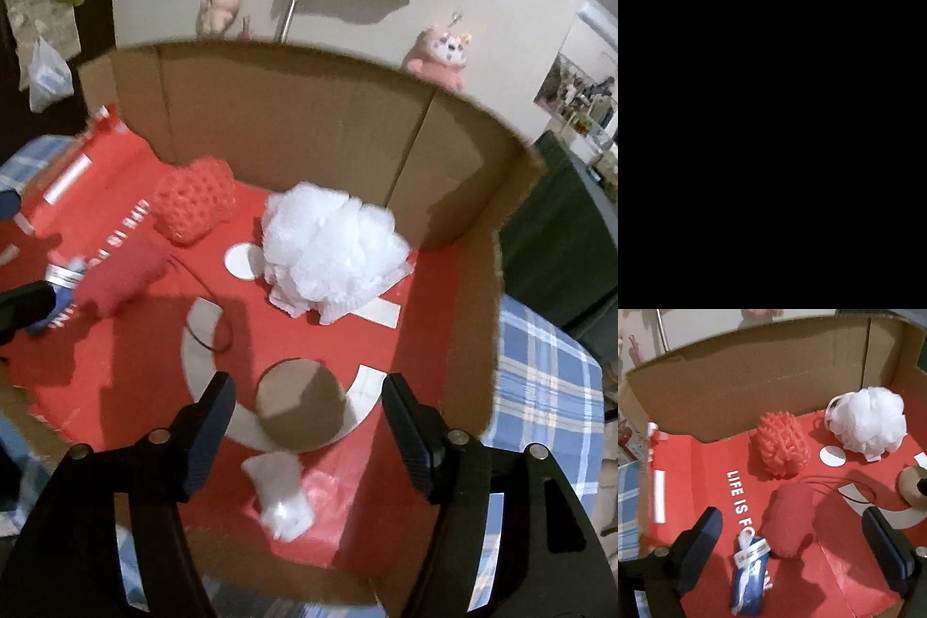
What's the depth to the red plush pouch located at column 791, row 520 (centimetres)?
17.4 cm.
Tell me the distance between the camera and the opened cardboard box located at column 736, row 380. (in centimetres)
21.6 cm.
I want to know how far the coral spiky sponge located at column 781, row 445 is from the camera. (in centimetres)
19.3 cm.
Depth estimate for the spot at pixel column 633, row 400, please. (in centimetres)
18.1 cm.
